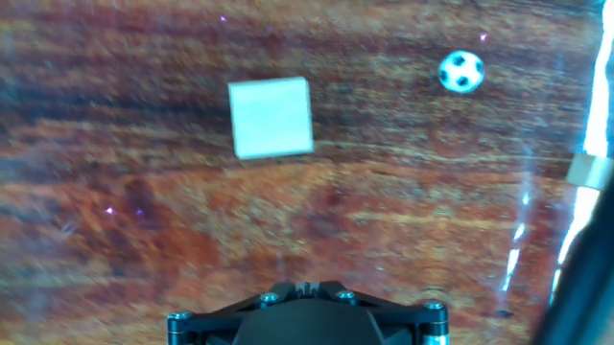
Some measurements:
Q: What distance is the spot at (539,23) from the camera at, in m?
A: 0.415
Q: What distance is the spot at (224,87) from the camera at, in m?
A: 0.402
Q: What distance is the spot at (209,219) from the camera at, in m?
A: 0.412
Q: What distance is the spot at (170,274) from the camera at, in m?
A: 0.415
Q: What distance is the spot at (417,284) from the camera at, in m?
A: 0.431
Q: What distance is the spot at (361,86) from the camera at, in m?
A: 0.411
